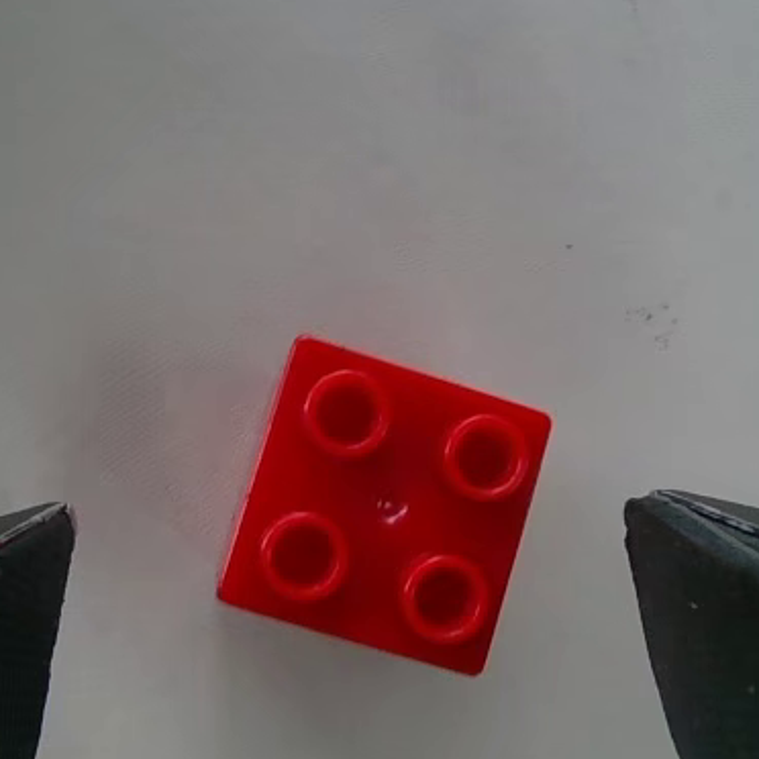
Q: In the real world, how wide is the red cube in centimetres?
A: 3.4 cm
